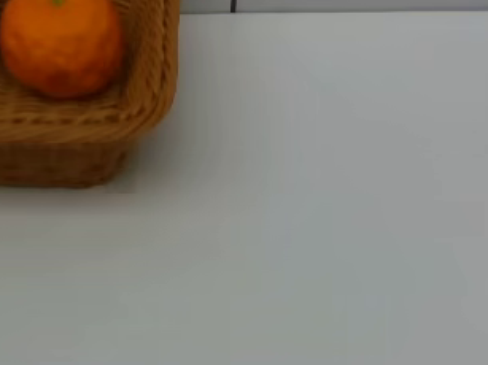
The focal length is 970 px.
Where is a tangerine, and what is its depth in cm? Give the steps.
Location: (59, 30)
Edges: (0, 38), (123, 38)
Apparent span = 123 − 0 = 123 px
True span ≈ 7.4 cm
Distance from the camera = focal length × true span / apparent span = 970 × 7.4 / 123 = 58.4 cm
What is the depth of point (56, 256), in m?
0.528
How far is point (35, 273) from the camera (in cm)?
51.9
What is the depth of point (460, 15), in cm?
68.8
